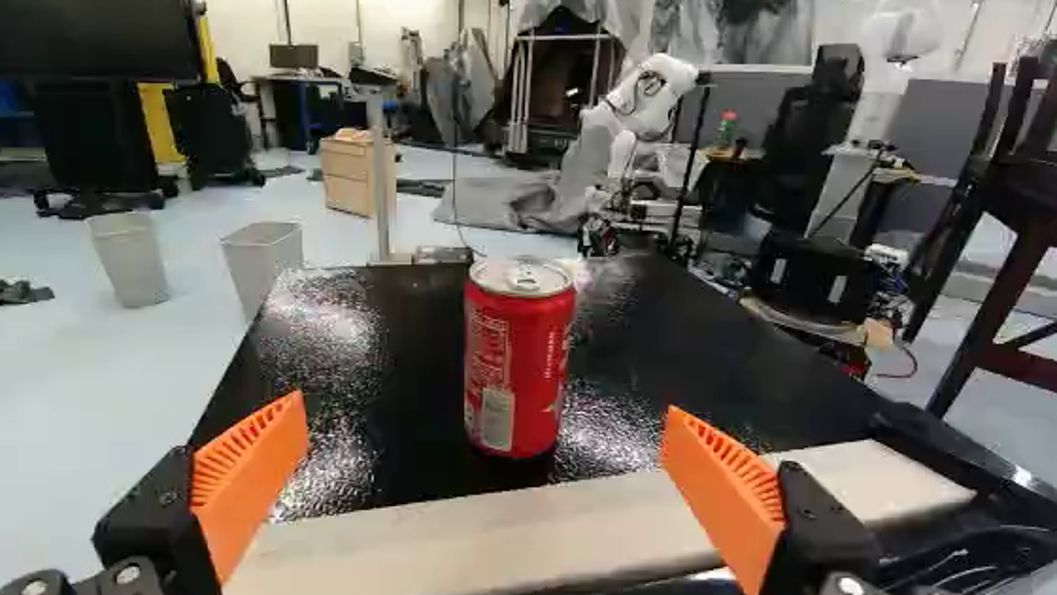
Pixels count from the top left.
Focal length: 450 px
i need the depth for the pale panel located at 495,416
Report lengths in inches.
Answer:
9.7
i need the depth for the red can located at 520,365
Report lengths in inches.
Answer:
9.0
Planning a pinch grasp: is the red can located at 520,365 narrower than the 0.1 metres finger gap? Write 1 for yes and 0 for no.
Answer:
1
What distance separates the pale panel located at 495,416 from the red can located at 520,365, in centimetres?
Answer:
3.7
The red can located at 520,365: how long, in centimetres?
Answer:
11.2
